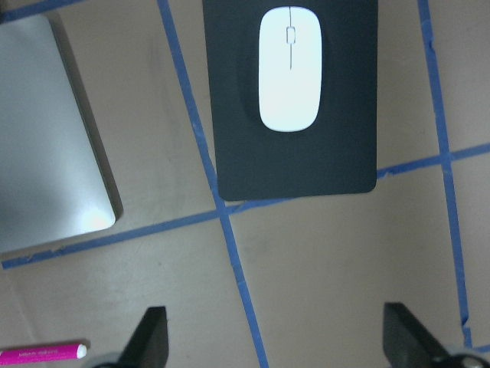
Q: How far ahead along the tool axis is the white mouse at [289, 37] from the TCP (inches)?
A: 7.3 in.
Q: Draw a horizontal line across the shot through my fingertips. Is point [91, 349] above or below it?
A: Point [91, 349] appears below the fingertips in the shot.
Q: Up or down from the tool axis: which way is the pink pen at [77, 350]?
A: It's down in the gripper's frame.
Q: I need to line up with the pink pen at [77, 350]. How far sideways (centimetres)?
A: Approximately 20.5 cm to the left.
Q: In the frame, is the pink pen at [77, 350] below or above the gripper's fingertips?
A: The pink pen at [77, 350] appears below the gripper's fingertips in the frame.
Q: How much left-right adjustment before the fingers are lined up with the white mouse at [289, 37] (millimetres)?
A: Estimate: 27 mm to the right.
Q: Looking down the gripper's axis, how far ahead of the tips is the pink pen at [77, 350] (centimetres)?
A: 22.7 cm or so.
